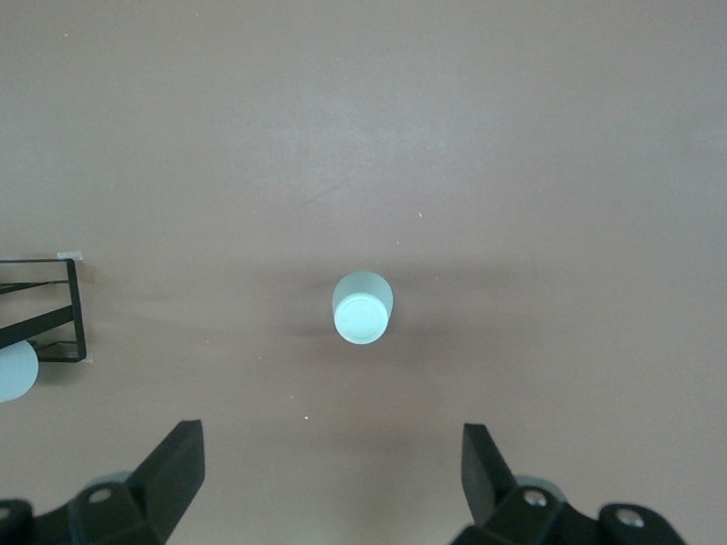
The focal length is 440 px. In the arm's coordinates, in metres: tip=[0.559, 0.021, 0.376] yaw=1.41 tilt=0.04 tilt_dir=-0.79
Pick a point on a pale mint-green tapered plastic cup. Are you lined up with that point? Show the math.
Pale mint-green tapered plastic cup: at (361, 294)
Where the gripper would land: (359, 288)
Gap right in the image ≈ 0.002 m
Gap up in the image ≈ -0.004 m
Image right, in the arm's axes = (cos(yaw), sin(yaw)) = (cos(1.41), sin(1.41)) = (0.160, 0.987)
Image up, in the arm's axes = (-sin(yaw), cos(yaw)) = (-0.987, 0.160)
Move = gap right * image right + gap up * image up = 0.002 * (0.160, 0.987) + (-0.004) * (-0.987, 0.160) = (0.004, 0.001) m
Target = tip + move = (0.559, 0.021) + (0.004, 0.001) = (0.563, 0.022) m
Length of the move = sqrt(0.004^2 + 0.001^2) = 0.004 m
Lined up (within 0.02 m)? 0.004 < 0.02, so yes
